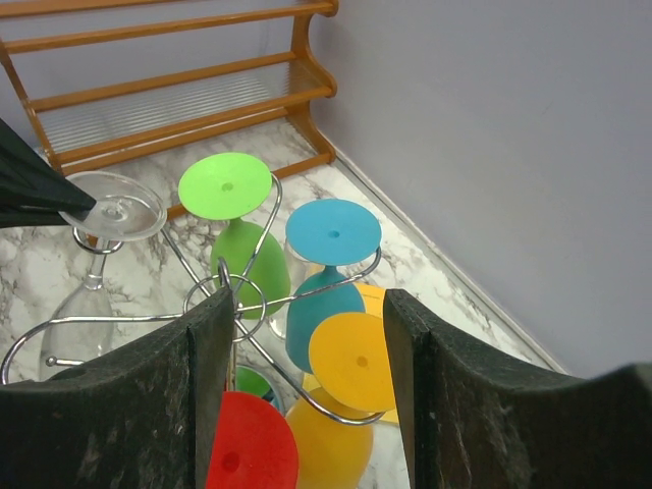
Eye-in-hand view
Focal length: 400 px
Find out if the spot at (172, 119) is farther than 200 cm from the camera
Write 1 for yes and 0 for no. 0
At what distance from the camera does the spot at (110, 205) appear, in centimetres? It's roughly 26.8 cm from the lens.
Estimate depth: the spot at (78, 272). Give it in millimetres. 617 mm or so.
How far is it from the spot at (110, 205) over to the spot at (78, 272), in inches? About 16.9 in.
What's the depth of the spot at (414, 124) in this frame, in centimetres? That's 71.2 cm.
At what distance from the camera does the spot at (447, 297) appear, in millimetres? 717 mm from the camera.
